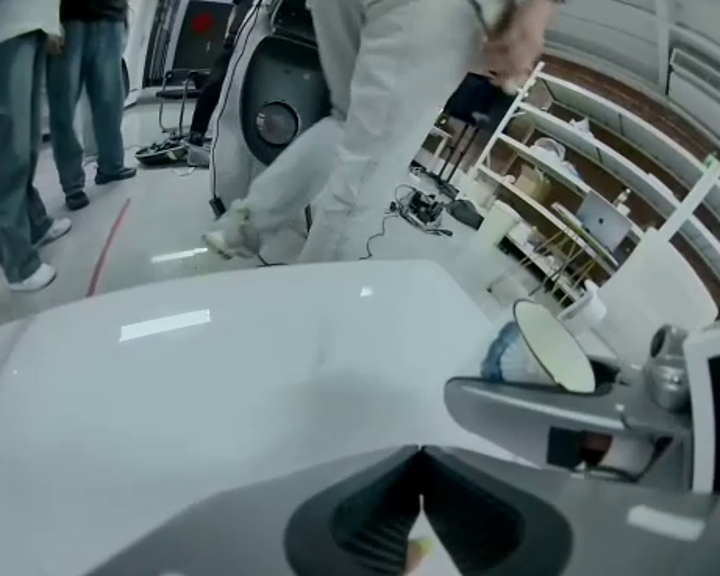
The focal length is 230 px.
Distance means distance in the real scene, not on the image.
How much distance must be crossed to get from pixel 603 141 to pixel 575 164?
0.430 metres

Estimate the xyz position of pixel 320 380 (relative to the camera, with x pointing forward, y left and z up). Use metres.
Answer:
(0.216, 0.040, -0.086)

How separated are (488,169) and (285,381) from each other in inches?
113.75

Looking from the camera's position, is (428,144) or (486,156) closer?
(486,156)

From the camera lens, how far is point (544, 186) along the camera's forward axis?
183.2 centimetres

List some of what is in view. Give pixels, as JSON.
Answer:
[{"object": "cup", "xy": [542, 348]}, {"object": "tabletop", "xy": [144, 398]}]

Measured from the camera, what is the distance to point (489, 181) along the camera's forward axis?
2476 millimetres

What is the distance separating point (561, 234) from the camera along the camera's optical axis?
1923mm

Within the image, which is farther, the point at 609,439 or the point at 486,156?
the point at 486,156

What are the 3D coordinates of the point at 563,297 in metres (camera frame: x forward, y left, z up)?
(1.686, -1.862, -0.020)

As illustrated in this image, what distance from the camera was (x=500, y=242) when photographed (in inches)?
86.62

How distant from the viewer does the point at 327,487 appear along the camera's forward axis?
63 mm

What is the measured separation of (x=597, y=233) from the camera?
0.847m

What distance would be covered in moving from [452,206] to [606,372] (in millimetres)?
2594

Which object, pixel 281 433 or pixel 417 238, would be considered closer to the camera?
pixel 281 433

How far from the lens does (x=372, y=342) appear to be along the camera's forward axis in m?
0.265

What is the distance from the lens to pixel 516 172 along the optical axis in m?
2.437

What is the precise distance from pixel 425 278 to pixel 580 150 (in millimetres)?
2985
